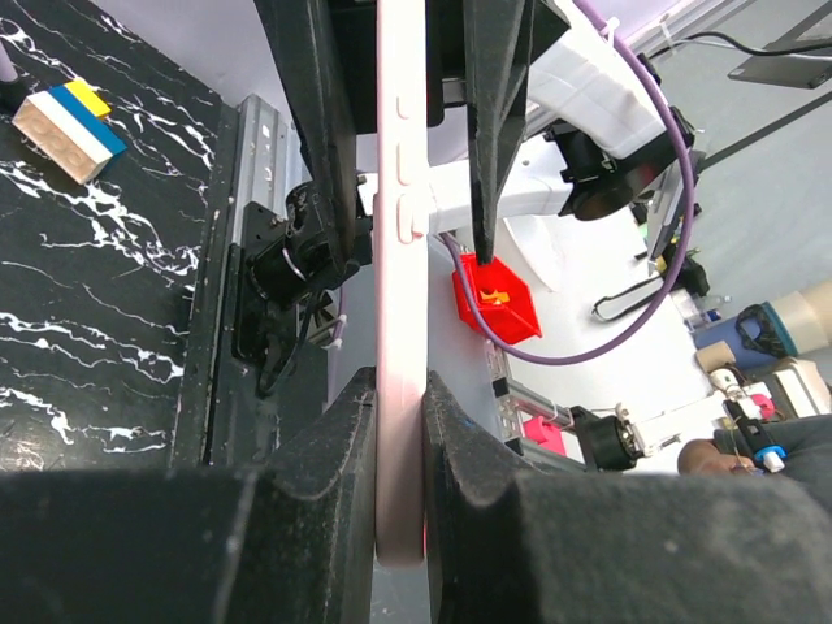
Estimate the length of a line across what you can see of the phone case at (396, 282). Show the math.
Physical size ~ 1.2 cm
Edges: (376, 282), (427, 283)
Size in pixels = sqrt((427 - 376)**2 + (283 - 282)**2) = 51 px
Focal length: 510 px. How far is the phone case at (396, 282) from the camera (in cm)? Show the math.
Distance from the camera = focal length * physical size / size in pixels = 510 * 1.2 / 51 = 12.0 cm
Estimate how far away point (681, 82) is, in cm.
285.6
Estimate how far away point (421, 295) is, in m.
0.119
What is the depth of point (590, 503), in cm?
3.3
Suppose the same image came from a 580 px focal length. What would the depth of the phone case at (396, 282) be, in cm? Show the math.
Distance from the camera = focal length * physical size / size in pixels = 580 * 1.2 / 51 = 13.6 cm
